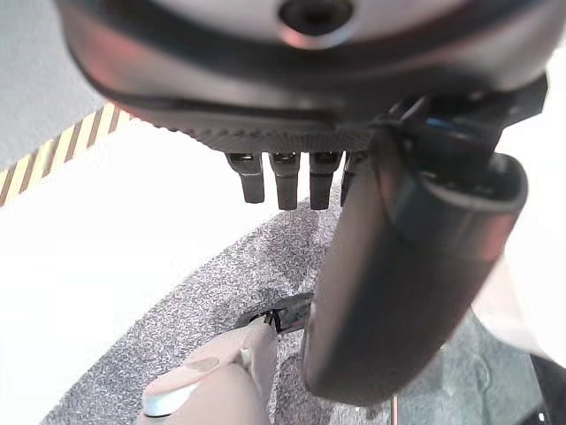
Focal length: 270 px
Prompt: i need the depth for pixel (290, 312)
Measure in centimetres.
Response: Approximately 51cm.

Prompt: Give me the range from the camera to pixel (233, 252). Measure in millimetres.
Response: Pixel (233, 252) sits about 546mm away.

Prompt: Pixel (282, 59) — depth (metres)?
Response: 0.05m.

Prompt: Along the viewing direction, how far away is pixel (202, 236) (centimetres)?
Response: Looks like 55cm.

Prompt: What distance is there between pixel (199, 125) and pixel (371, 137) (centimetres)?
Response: I'd say 4cm.

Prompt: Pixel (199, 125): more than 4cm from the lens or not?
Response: yes

